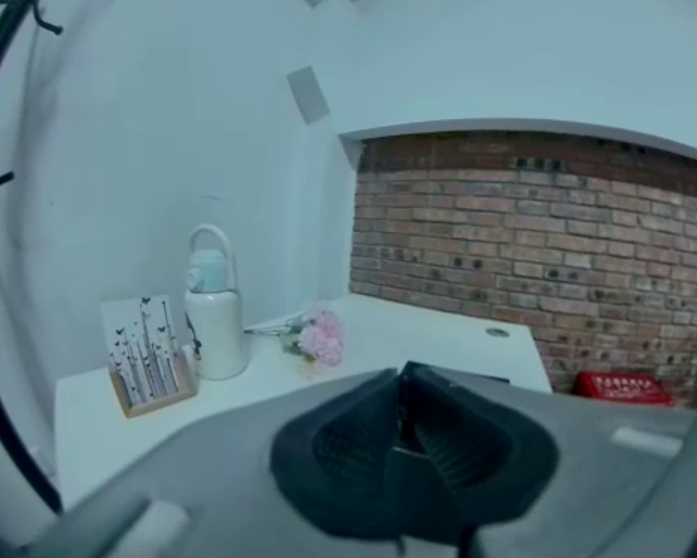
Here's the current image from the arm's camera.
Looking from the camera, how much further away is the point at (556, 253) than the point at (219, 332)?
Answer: 25.7 centimeters
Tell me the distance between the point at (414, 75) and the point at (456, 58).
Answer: 16.9 centimeters
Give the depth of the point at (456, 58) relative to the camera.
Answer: 52.0 centimeters
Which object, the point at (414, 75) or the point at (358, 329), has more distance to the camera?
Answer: the point at (414, 75)
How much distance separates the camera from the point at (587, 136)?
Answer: 41.1 centimeters
